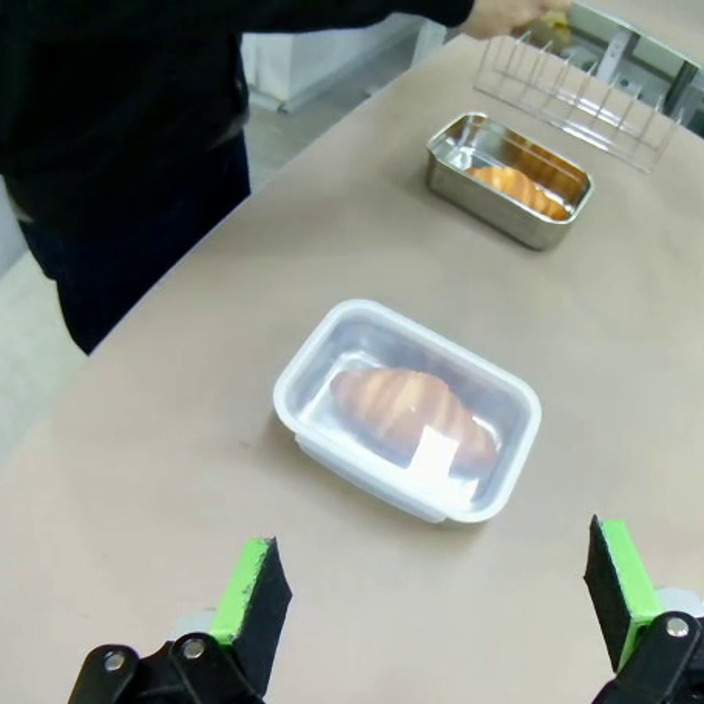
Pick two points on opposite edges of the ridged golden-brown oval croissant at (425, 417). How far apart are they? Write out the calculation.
Real size ≈ 12.1 cm
Endpoints: (339, 403), (480, 427)
Size in the image = √((480 - 339)² + (427 - 403)²) = 143 px
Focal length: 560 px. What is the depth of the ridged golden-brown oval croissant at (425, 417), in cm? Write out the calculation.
Depth = focal length × real size / size in the image = 560 × 12.1 / 143 = 47.4 cm
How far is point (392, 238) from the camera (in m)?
0.584
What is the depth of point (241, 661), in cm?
9.7
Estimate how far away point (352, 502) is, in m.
0.437
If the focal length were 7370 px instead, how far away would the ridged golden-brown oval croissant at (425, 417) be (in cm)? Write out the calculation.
Depth = focal length × real size / size in the image = 7370 × 12.1 / 143 = 623.6 cm
